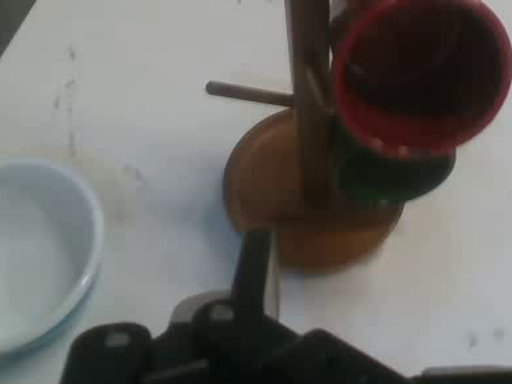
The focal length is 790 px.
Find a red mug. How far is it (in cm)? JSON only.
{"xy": [423, 55], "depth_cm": 50.4}
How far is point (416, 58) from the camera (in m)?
0.505
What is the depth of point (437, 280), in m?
0.610
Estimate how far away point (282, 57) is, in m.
0.730
